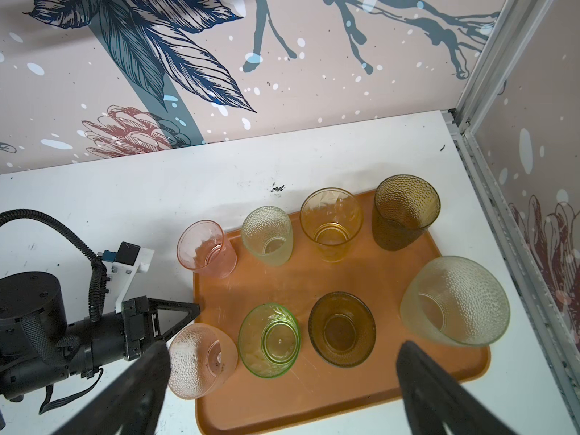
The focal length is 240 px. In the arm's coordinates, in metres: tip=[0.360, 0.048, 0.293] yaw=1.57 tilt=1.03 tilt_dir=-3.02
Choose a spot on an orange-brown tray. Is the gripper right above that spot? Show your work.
Orange-brown tray: pixel (320, 390)
Spot straight below the gripper: (323, 366)
Gap right in the image: about -0.006 m
Gap up in the image: about -0.025 m
Image right, in the arm's axes = (cos(yaw), sin(yaw)) = (cos(1.57), sin(1.57)) = (0.001, 1.000)
Image up, in the arm's axes = (-sin(yaw), cos(yaw)) = (-1.000, 0.001)
Move = gap right * image right + gap up * image up = -0.006 * (0.001, 1.000) + (-0.025) * (-1.000, 0.001) = (0.025, -0.006) m
Target = tip + move = (0.360, 0.048) + (0.025, -0.006) = (0.385, 0.042) m
Distance to move = sqrt(0.025^2 + (-0.006)^2) = 0.026 m
Lined up (within 0.02 m)? 0.026 >= 0.02, so no
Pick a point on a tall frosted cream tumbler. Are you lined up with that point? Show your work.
Tall frosted cream tumbler: pixel (267, 228)
Spot straight below the gripper: (323, 366)
Gap right in the image: about -0.065 m
Gap up in the image: about 0.170 m
Image right, in the arm's axes = (cos(yaw), sin(yaw)) = (cos(1.57), sin(1.57)) = (0.001, 1.000)
Image up, in the arm's axes = (-sin(yaw), cos(yaw)) = (-1.000, 0.001)
Move = gap right * image right + gap up * image up = -0.065 * (0.001, 1.000) + 0.170 * (-1.000, 0.001) = (-0.170, -0.065) m
Target = tip + move = (0.360, 0.048) + (-0.170, -0.065) = (0.190, -0.017) m
Distance to move = sqrt((-0.170)^2 + (-0.065)^2) = 0.182 m
Lined up (within 0.02 m)? 0.182 >= 0.02, so no
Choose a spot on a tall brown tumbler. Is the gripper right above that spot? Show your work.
Tall brown tumbler: pixel (407, 200)
Spot straight below the gripper: (323, 366)
Gap right in the image: about 0.133 m
Gap up in the image: about 0.176 m
Image right, in the arm's axes = (cos(yaw), sin(yaw)) = (cos(1.57), sin(1.57)) = (0.001, 1.000)
Image up, in the arm's axes = (-sin(yaw), cos(yaw)) = (-1.000, 0.001)
Move = gap right * image right + gap up * image up = 0.133 * (0.001, 1.000) + 0.176 * (-1.000, 0.001) = (-0.176, 0.133) m
Target = tip + move = (0.360, 0.048) + (-0.176, 0.133) = (0.184, 0.181) m
Distance to move = sqrt((-0.176)^2 + 0.133^2) = 0.221 m
Lined up (within 0.02 m)? 0.221 >= 0.02, so no
